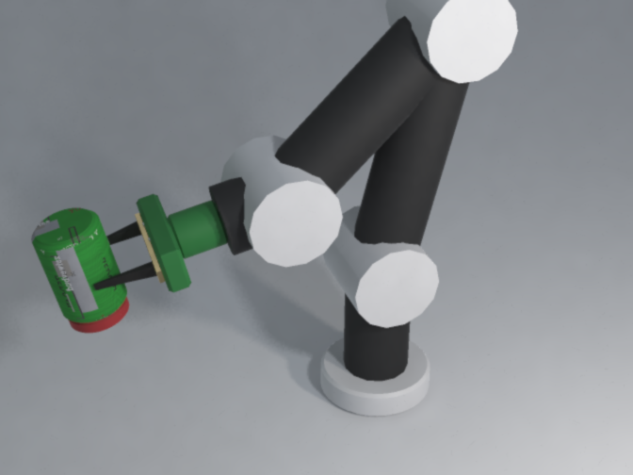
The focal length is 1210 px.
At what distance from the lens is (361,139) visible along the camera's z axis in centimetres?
131.4

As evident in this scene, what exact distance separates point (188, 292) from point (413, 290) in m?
0.429

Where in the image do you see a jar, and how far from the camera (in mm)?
[80,267], 1283 mm

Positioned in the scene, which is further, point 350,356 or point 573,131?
point 573,131

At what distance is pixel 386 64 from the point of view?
1302 millimetres

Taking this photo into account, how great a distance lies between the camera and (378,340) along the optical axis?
4.836ft

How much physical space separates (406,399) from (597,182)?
0.709m

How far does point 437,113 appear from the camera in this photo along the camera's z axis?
133.7cm

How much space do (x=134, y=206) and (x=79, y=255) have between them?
2.221 feet

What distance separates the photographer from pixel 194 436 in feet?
4.817

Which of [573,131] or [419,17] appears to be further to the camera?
[573,131]

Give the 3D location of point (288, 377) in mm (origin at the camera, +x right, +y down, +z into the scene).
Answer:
(-36, 181, 1569)

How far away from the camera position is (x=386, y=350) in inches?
58.38

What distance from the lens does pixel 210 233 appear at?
1.326 m

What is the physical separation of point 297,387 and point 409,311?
0.202 metres

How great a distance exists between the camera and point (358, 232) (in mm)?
1429

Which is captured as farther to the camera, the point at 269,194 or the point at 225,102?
the point at 225,102

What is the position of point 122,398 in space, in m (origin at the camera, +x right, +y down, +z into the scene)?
(-0.243, 0.202, 1.532)
